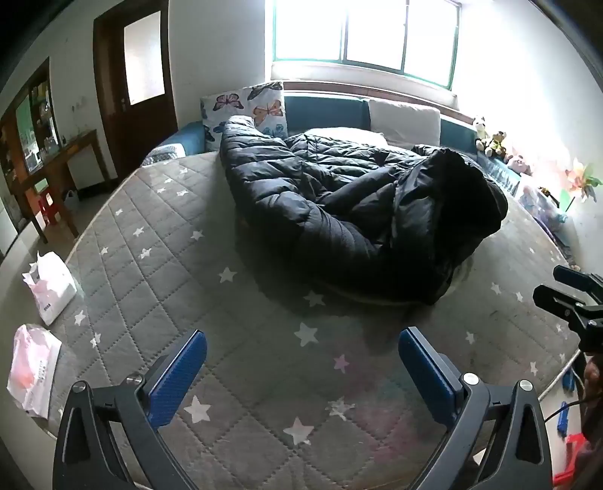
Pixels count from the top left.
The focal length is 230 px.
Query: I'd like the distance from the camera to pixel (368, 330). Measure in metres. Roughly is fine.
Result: About 0.23 metres from the camera.
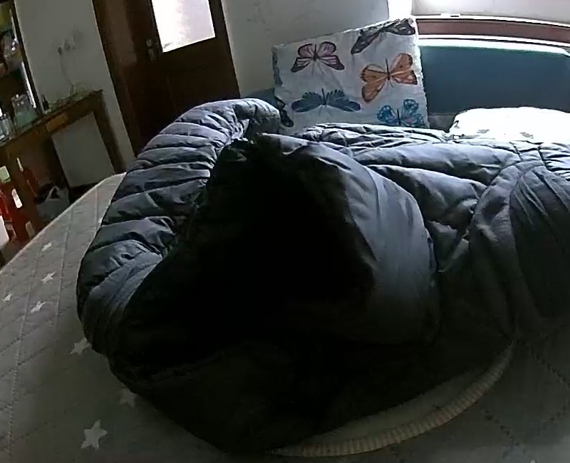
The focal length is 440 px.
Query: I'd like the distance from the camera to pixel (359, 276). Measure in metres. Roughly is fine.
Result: About 0.16 metres from the camera.
